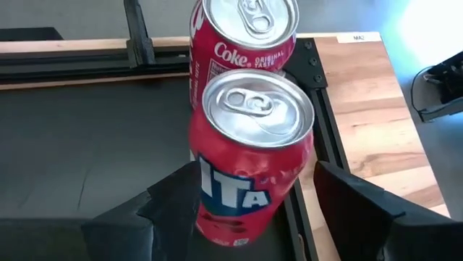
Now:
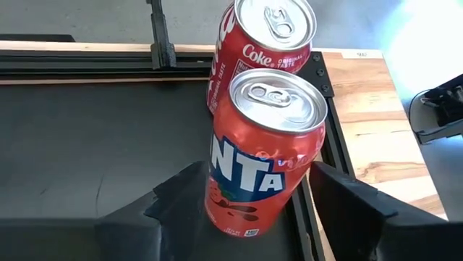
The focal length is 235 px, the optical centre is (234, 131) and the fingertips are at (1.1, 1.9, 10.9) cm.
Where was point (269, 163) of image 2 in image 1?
[250, 181]
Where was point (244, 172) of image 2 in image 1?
[224, 189]
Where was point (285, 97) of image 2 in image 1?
[266, 103]
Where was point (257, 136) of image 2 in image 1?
[235, 154]
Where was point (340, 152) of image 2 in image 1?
[334, 146]
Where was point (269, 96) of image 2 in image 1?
[248, 103]
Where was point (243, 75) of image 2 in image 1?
[216, 80]
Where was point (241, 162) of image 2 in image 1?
[219, 180]
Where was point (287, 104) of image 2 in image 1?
[269, 112]
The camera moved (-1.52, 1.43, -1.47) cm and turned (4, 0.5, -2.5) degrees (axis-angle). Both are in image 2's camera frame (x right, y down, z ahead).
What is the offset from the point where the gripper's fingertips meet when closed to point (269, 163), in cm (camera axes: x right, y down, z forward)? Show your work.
Same point in image 1: (250, 181)
Lens distortion: small
Corrected for the turn = (250, 181) rotated by (-4, -0.5, 2.5) degrees = (246, 199)
Shift in y = 199 − 163 = 36 px
Pixels from centre = 199 − 131 = 68 px
Depth = (focal length × move down − pixels from centre × move ahead) ÷ shift = (235 × 1.43 − 68 × (-1.47)) ÷ 36 = (336.05 − (-99.96)) ÷ 36 = 436.01 ÷ 36 = 12.1 cm
Right of the camera = (x − centre x) × depth ÷ focal length = (269 − 234) × 12.1 ÷ 235 = 1.8 cm
Down from the camera = (y − centre y) × depth ÷ focal length = (163 − 131) × 12.1 ÷ 235 = 1.6 cm
Offset = (right, down, depth) − fingertips = (1.8, 1.6, 12.1) − (1.1, 1.9, 10.9) = (0.7, -0.3, 1.2) cm
Between the fingers? maybe
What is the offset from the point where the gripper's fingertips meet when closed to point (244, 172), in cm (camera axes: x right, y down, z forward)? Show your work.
Same point in image 1: (224, 189)
Lens distortion: small
Corrected for the turn = (224, 189) rotated by (-4, -0.5, 2.5) degrees = (219, 206)
Shift in y = 206 − 172 = 34 px
Pixels from centre = 206 − 131 = 75 px
Depth = (focal length × move down − pixels from centre × move ahead) ÷ shift = (235 × 1.43 − 75 × (-1.47)) ÷ 34 = (336.05 − (-110.25)) ÷ 34 = 446.3 ÷ 34 = 13.1 cm
Right of the camera = (x − centre x) × depth ÷ focal length = (244 − 234) × 13.1 ÷ 235 = 0.6 cm
Down from the camera = (y − centre y) × depth ÷ focal length = (172 − 131) × 13.1 ÷ 235 = 2.3 cm
Offset = (right, down, depth) − fingertips = (0.6, 2.3, 13.1) − (1.1, 1.9, 10.9) = (-0.5, 0.4, 2.2) cm
Between the fingers? no
